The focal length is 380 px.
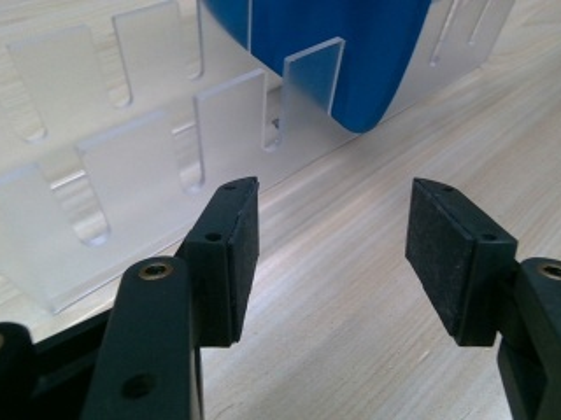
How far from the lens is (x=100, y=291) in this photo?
0.160 metres

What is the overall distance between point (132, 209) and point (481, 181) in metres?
0.171

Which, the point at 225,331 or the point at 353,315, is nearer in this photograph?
the point at 225,331

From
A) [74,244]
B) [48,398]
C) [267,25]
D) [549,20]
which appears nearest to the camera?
[48,398]

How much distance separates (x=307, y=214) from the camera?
184 mm

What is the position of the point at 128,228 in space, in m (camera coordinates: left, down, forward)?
(0.056, 0.007, 0.147)

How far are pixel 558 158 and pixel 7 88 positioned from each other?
326mm

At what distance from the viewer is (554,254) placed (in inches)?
6.65

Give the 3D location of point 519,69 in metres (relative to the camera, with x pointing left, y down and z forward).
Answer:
(-0.173, -0.102, 0.260)

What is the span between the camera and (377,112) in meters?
0.160

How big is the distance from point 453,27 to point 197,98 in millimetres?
155

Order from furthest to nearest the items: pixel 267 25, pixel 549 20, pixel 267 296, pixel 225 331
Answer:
pixel 549 20 > pixel 267 25 > pixel 267 296 > pixel 225 331

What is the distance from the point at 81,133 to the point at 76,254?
0.072 m

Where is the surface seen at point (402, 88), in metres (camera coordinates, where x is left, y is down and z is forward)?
(-0.069, -0.069, 0.210)

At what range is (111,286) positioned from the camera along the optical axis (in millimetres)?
161

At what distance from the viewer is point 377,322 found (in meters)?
0.151

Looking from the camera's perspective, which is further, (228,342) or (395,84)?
(395,84)

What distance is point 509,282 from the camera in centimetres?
7.5

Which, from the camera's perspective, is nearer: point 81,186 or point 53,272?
point 53,272

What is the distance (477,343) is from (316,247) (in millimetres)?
95

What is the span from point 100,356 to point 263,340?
97mm

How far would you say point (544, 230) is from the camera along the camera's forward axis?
0.177 m

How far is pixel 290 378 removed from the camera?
139 mm
